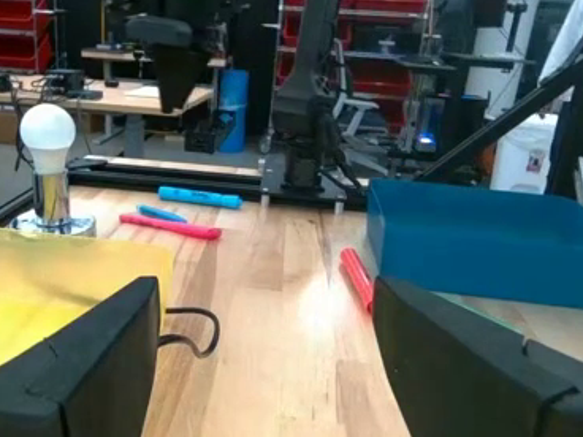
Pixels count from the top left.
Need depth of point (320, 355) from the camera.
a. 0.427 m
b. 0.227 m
a
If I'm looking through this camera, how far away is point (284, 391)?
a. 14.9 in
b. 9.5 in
a
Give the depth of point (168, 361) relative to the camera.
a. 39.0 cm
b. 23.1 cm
a
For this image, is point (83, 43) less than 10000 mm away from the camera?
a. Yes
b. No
a
